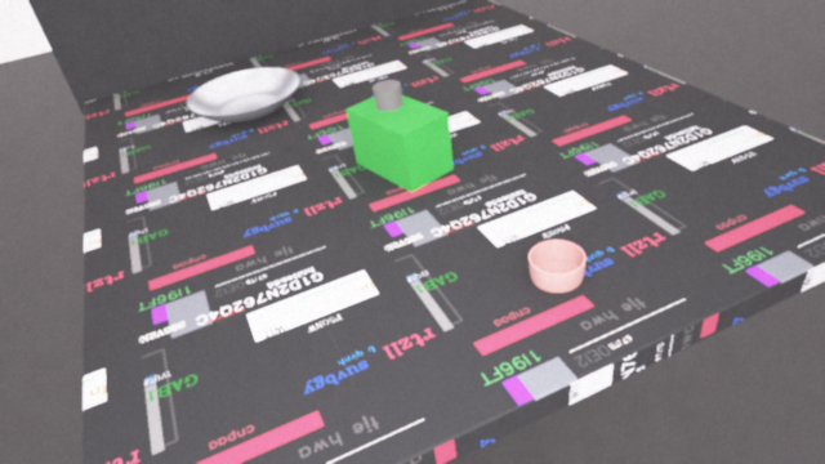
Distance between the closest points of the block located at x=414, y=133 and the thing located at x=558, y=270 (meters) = 0.196
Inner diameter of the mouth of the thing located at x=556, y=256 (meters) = 0.048
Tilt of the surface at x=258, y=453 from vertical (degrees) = 90
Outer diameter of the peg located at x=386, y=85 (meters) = 0.034
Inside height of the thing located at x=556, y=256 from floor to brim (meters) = 0.020
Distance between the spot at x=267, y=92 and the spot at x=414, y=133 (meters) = 0.429
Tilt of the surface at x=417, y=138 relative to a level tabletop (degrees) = 90
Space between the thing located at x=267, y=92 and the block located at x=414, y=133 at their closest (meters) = 0.196
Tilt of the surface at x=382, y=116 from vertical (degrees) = 86
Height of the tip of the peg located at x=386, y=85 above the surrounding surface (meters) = 0.026
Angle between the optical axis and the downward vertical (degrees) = 54
